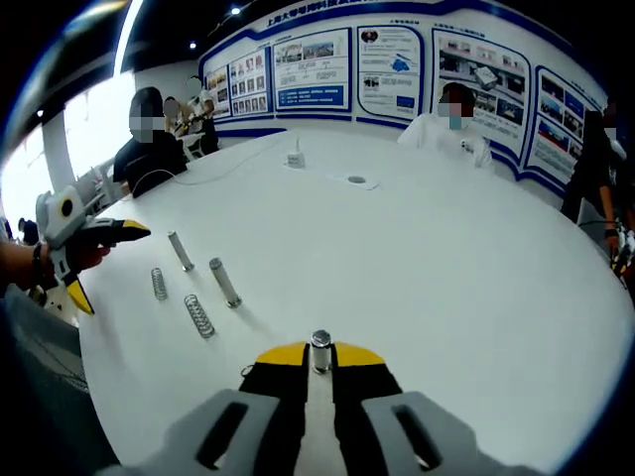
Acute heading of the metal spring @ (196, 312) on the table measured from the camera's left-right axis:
44°
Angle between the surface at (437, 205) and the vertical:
90°
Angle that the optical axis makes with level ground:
38°
